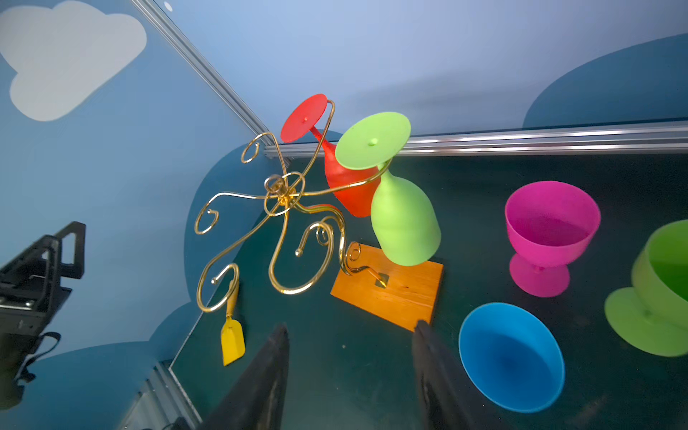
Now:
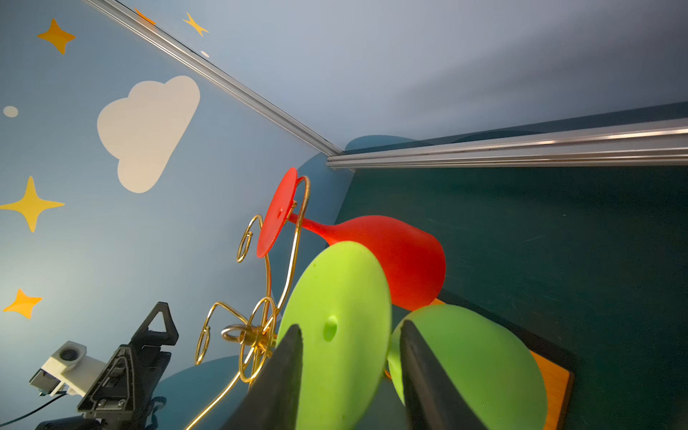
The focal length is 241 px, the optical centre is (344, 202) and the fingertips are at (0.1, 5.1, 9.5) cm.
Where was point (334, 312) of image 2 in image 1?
[376, 136]
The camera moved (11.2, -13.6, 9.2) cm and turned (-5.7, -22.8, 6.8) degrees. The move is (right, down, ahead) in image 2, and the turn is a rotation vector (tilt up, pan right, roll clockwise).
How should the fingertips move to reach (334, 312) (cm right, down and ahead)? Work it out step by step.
Match in image 1: (376, 136)
Lens distortion: small, but non-square pixels can throw off triangulation
Depth: about 11.1 cm
Right of the camera: about -0.5 cm
Down from the camera: about 4.7 cm
Offset = (right, down, depth) - fingertips = (-0.5, 4.7, 11.1) - (0.1, 5.1, 9.5) = (-0.6, -0.4, 1.6) cm
Between the fingers? no
